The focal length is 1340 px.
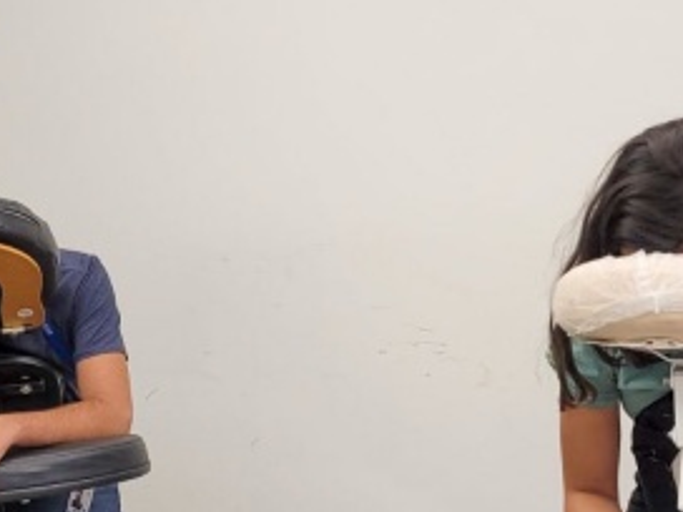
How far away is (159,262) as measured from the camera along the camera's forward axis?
113 inches

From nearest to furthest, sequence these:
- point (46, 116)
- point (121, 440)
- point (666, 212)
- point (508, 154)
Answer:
point (666, 212) < point (121, 440) < point (508, 154) < point (46, 116)

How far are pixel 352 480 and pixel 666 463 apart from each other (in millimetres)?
1441

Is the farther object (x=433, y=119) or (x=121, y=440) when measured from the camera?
(x=433, y=119)

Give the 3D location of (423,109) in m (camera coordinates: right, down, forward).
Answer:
(0.16, -0.28, 2.55)

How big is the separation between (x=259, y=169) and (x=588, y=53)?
72 cm

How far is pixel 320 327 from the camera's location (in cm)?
270

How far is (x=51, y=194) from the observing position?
2968 mm

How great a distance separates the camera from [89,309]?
1964mm

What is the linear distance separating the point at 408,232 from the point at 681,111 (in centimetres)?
58

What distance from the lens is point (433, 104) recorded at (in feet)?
8.35

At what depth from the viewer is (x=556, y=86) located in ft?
7.96

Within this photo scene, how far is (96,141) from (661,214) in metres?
1.90

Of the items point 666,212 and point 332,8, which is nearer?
point 666,212

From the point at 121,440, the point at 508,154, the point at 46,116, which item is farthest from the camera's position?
the point at 46,116

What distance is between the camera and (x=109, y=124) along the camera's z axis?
2.88 metres

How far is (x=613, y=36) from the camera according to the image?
7.78 feet

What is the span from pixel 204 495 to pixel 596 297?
1.92 metres

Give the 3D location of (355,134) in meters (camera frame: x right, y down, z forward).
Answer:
(0.03, -0.24, 2.62)

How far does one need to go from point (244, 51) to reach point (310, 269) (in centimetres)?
46

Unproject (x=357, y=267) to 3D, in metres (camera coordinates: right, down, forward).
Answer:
(0.03, 0.02, 2.65)

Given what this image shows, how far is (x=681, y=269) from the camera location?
105cm

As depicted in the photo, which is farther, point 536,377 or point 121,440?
point 536,377
